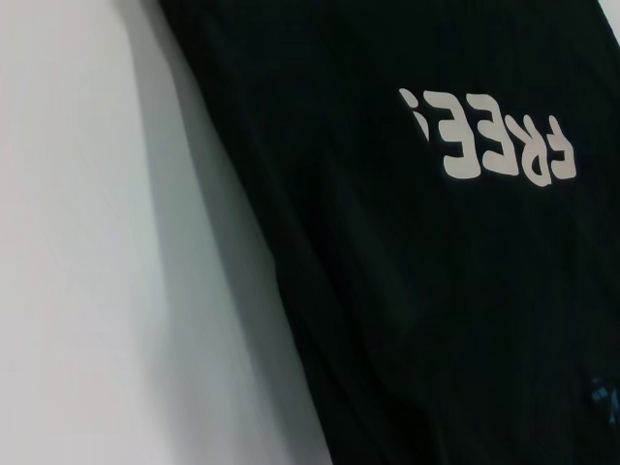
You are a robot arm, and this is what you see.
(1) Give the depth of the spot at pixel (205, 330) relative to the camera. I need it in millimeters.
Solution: It's about 205 millimeters away.
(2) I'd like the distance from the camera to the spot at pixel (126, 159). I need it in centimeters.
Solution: That's 21.0 centimeters.
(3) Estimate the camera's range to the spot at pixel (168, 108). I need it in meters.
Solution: 0.228 meters.
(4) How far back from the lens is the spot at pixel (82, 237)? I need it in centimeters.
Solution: Around 19.1 centimeters.
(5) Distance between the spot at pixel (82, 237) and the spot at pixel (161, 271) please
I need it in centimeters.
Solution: ~2.8 centimeters
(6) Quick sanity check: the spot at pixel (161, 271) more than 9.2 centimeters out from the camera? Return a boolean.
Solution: True
